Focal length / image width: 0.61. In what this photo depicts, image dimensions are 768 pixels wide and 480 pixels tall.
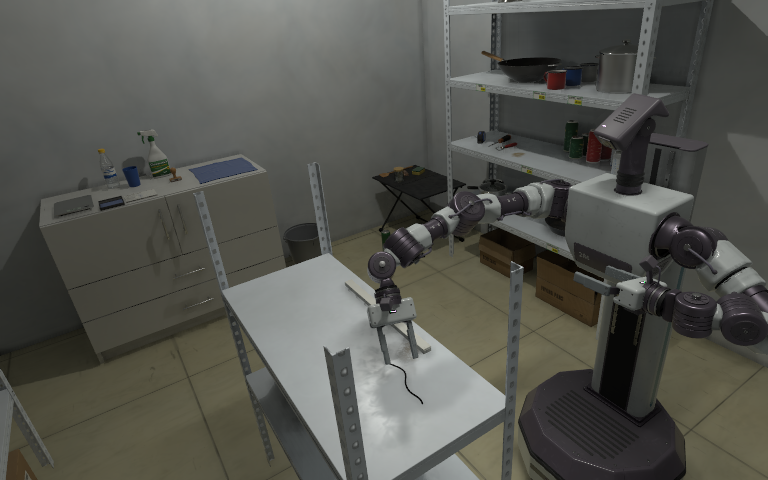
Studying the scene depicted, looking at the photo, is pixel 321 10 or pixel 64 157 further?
pixel 321 10

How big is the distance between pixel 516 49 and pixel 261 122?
162.4cm

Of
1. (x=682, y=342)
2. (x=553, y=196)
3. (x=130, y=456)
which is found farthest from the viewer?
(x=682, y=342)

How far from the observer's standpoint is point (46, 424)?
2.207 metres

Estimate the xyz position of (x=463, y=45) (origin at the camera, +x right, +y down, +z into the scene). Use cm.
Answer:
(52.6, -128.7, 315.7)

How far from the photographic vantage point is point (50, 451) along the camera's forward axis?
206.3 centimetres

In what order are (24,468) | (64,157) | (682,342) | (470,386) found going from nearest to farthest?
(470,386) → (24,468) → (682,342) → (64,157)

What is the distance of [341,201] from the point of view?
11.747 feet

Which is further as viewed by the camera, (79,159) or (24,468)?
(79,159)

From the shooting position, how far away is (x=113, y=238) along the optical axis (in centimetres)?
236.9

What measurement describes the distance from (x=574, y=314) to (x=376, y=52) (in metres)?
2.152

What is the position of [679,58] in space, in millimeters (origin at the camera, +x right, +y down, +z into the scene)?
(1285, -789, 2075)

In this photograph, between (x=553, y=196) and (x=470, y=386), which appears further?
(x=553, y=196)

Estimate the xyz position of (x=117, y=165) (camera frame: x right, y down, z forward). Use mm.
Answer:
(-1507, -421, 2697)

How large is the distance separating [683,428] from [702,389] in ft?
0.900

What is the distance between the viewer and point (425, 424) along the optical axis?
39.49 inches

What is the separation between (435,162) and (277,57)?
1.464 metres

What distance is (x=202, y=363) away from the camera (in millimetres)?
2504

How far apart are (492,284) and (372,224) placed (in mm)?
1216

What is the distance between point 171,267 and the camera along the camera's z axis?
8.446 feet

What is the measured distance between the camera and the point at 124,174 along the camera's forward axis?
8.453ft

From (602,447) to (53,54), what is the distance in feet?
9.755

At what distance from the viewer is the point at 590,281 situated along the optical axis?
1071mm
